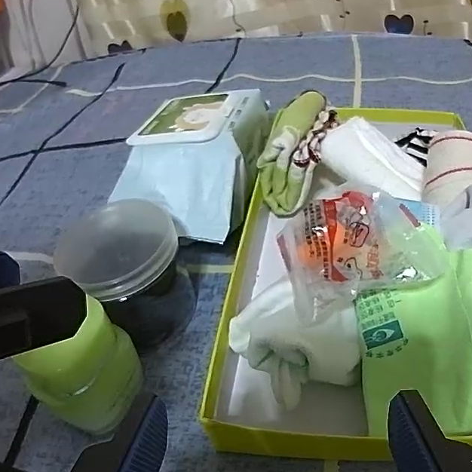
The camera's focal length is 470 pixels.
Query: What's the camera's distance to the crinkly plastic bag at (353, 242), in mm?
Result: The crinkly plastic bag at (353, 242) sits about 212 millimeters away.
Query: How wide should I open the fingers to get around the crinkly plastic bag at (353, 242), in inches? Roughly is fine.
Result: It measures about 2 inches.
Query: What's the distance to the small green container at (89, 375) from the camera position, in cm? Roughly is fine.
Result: Depth: 19 centimeters.
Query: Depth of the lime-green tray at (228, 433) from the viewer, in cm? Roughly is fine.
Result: Its depth is about 19 centimeters.
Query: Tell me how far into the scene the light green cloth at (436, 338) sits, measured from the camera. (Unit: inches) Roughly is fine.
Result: Estimated at 8 inches.
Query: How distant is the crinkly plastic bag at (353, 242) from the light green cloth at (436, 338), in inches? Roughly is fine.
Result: I get 2 inches.
